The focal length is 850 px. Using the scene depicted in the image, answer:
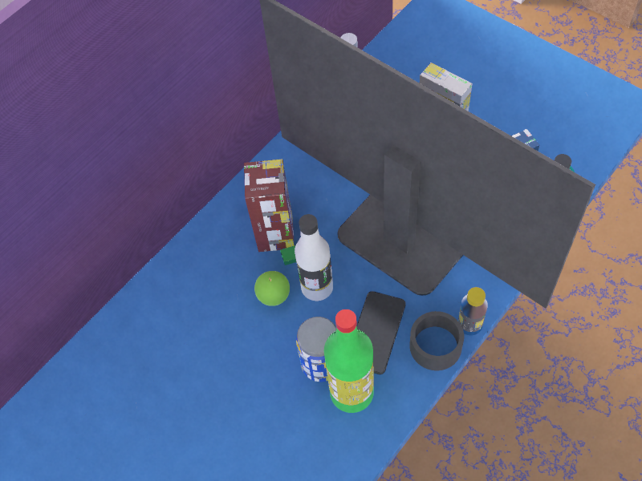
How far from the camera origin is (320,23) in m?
1.89

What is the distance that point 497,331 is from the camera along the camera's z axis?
252.6cm

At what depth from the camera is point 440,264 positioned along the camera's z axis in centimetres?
157.7

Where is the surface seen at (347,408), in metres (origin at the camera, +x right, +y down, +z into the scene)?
(0.044, 0.285, 1.437)

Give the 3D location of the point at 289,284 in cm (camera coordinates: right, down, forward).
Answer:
(-5.8, 8.0, 154.8)

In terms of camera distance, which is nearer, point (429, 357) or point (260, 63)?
point (429, 357)

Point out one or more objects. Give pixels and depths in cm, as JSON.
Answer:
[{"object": "jar", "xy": [314, 346], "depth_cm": 138.4}, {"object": "phone", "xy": [381, 325], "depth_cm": 152.3}, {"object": "bottle", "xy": [473, 311], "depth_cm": 143.7}]

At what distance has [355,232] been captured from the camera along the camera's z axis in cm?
162.3

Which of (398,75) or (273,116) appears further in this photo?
(273,116)

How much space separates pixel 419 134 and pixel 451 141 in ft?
0.21

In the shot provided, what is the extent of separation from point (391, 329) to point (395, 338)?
0.062ft

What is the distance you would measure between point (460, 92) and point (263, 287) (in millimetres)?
508

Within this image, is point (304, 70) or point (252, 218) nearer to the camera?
point (304, 70)

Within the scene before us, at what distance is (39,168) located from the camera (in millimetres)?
1412

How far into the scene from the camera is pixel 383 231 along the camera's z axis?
1620mm

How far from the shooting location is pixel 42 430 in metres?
1.47

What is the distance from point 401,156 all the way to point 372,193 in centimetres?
20.4

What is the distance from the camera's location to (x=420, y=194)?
145.1 cm
